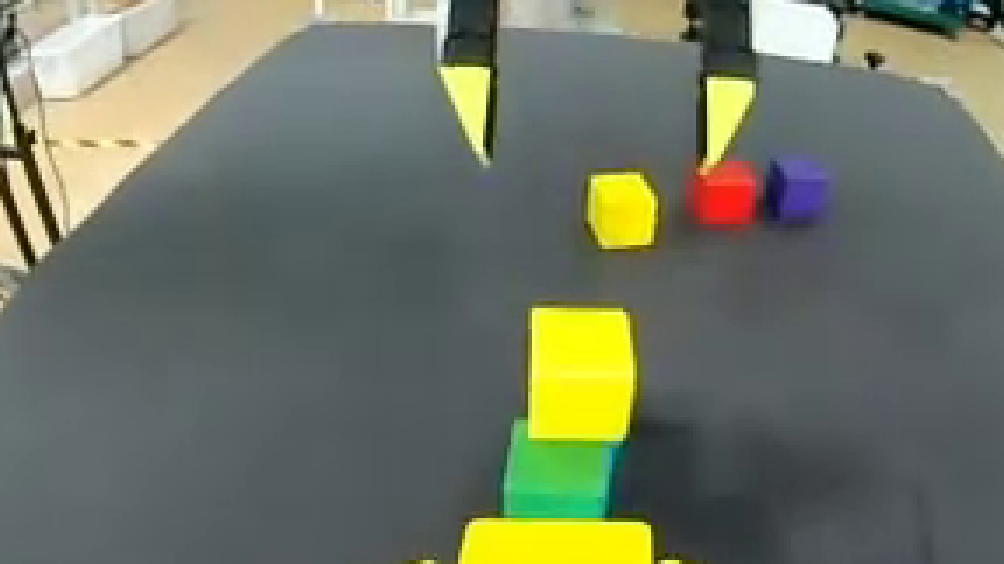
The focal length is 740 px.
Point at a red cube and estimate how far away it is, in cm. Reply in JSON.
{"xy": [729, 190], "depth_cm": 43.2}
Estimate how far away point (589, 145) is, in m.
0.512
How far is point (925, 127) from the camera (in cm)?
58.6
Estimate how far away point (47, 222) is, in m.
1.319
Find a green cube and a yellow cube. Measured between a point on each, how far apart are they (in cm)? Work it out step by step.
Green cube: at (557, 478), depth ≈ 21.9 cm
Yellow cube: at (578, 345), depth ≈ 22.3 cm
Difference in the image plane ≈ 4.1 cm
Depth difference = 22.3 - 21.9 = 0.4 cm
Total distance = √(difference in the image plane² + depth difference²) = √(4.1² + 0.4²) = 4.1 cm
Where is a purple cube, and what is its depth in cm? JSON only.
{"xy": [799, 187], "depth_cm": 44.1}
